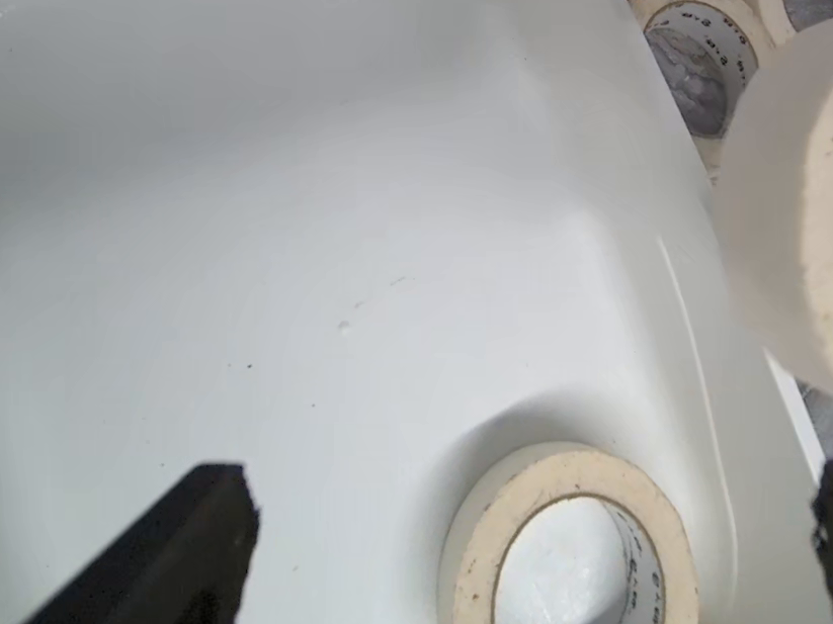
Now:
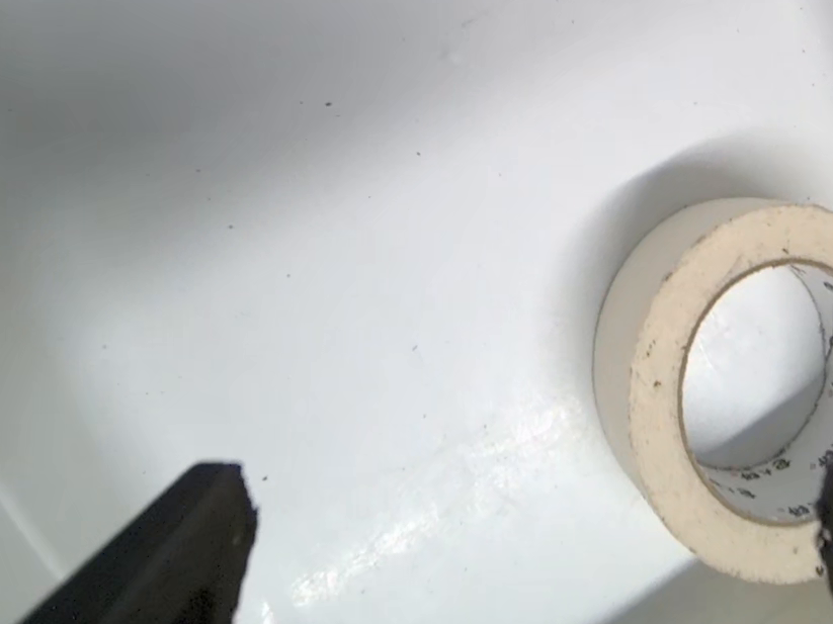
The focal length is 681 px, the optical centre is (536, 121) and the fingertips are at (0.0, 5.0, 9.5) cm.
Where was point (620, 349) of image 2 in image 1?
[451, 570]
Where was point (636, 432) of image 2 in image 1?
out of view
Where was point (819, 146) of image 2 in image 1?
[620, 399]
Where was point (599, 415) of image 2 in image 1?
out of view
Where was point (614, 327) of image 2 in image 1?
[451, 556]
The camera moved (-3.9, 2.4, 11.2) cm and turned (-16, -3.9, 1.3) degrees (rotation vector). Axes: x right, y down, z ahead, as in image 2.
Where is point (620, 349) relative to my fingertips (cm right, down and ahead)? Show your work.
Same point in image 1: (451, 570)
Lens distortion: small
With the camera's turn undone = (451, 570) rotated by (16, 3.9, -1.3) degrees = (513, 334)
Shift in x = 513 - 620 = -107 px
Pixels from centre = 513 - 536 = -23 px
Depth = (focal length × move right - pixels from centre × move ahead) / shift = (681 × (-3.9) - (-23) × 11.2) / (-107) = (-2655.9 - (-257.6)) / (-107) = -2398.3 / (-107) = 22.4 cm
Right of the camera ≈ 2.8 cm
Down from the camera ≈ 7.1 cm
Offset = (right, down, depth) - fingertips = (2.8, 7.1, 22.4) - (0.0, 5.0, 9.5) = (2.8, 2.1, 12.9) cm
If I closed now, would that point be between the fingertips? no
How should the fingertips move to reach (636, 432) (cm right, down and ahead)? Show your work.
Same point in image 1: out of view, so can't triangulate
Depth by eye ≈ 21.0 cm
Right of the camera ≈ 3.1 cm
Down from the camera ≈ 9.0 cm
Offset = (right, down, depth) - fingertips = (3.1, 9.0, 21.0) - (0.0, 5.0, 9.5) = (3.1, 4.0, 11.5) cm
If I closed now, would that point be between the fingertips? no
